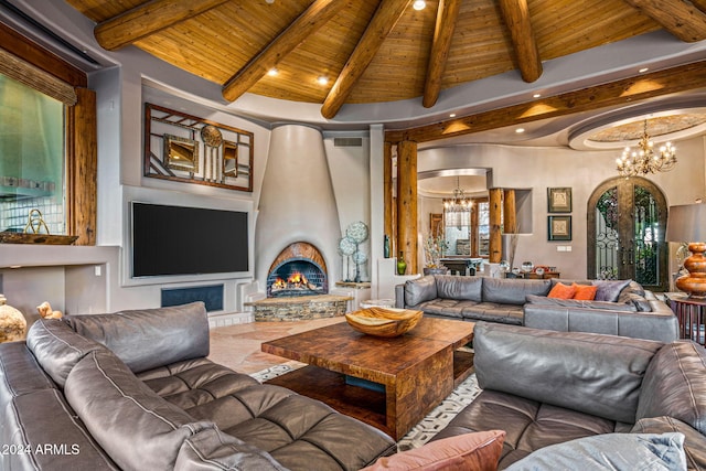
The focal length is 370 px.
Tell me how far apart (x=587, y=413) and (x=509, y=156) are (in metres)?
7.67

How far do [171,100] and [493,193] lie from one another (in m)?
6.70

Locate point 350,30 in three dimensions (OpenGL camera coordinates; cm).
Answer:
(-4, 272, -493)

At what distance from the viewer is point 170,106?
510 cm

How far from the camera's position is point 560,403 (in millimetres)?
1751

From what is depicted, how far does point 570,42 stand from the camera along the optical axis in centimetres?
474

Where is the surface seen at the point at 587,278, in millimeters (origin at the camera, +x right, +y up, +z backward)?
(5137, -943, -8141)

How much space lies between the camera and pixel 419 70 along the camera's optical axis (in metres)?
5.73

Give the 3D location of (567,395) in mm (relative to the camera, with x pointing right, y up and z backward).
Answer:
(1002, -747, -1734)

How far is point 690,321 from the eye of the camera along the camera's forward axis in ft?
12.0

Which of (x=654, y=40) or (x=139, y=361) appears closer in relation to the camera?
(x=139, y=361)

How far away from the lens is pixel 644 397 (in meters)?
1.44

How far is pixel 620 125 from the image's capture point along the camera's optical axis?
20.9 feet

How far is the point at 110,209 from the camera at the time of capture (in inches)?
175

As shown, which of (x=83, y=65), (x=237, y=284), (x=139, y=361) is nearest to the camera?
(x=139, y=361)

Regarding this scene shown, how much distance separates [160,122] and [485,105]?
4.69 metres

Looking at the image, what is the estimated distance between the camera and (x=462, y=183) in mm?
11328

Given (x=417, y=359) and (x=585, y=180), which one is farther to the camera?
(x=585, y=180)

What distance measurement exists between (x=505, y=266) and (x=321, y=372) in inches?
212

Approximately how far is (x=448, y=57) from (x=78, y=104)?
15.9 feet

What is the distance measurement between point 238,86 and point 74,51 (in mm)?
1862

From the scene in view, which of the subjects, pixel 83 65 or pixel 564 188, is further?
pixel 564 188

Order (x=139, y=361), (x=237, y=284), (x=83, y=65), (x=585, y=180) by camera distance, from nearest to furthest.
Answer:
(x=139, y=361) < (x=83, y=65) < (x=237, y=284) < (x=585, y=180)
